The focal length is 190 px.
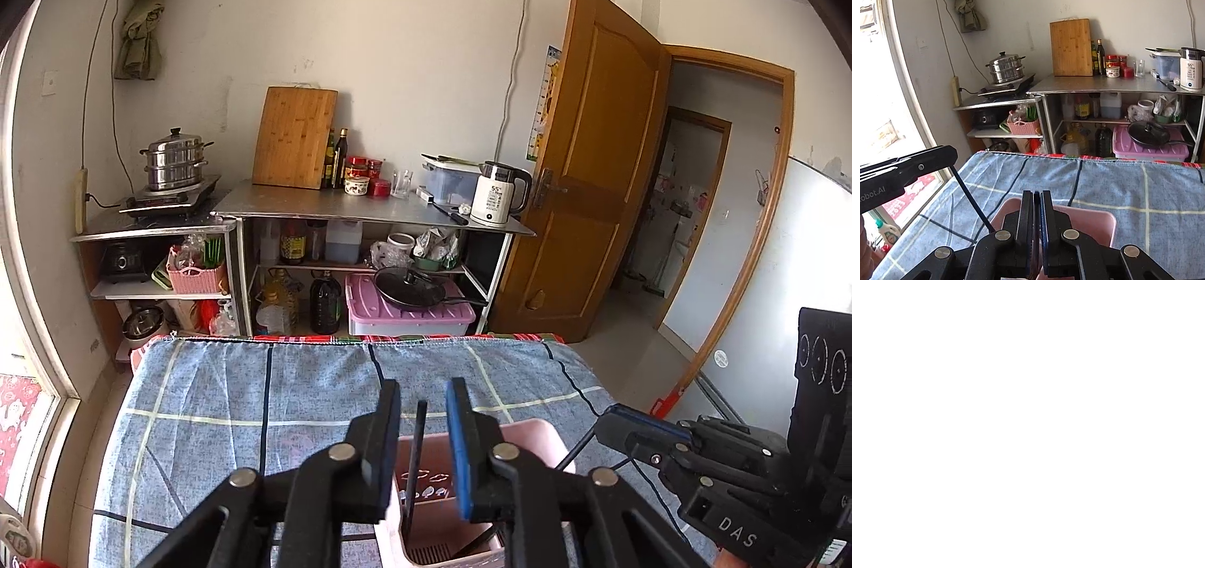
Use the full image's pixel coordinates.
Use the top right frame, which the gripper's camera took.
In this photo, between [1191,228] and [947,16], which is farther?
[947,16]

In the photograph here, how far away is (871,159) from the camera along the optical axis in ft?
9.138

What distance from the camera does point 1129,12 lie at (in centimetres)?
104.0

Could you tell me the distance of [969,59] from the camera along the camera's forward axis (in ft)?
5.030

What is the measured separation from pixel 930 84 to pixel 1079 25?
115.9 centimetres

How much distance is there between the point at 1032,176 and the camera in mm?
506

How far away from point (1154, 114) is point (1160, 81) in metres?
0.280

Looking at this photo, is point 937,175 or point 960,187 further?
point 937,175

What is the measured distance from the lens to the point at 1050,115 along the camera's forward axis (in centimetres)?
127.0

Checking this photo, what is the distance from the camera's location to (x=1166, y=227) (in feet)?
0.910

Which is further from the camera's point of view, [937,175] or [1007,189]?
[937,175]

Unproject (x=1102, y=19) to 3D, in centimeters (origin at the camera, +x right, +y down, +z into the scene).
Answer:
(50.4, -89.0, 115.3)

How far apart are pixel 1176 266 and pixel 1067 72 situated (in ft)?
4.616

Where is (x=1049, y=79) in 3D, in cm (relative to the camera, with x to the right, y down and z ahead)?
(13.0, -45.4, 140.1)

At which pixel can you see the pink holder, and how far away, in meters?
(1102, 222), 0.207 meters

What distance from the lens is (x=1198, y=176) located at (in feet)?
1.107

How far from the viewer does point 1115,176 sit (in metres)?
0.428

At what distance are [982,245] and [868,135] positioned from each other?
4.154 m
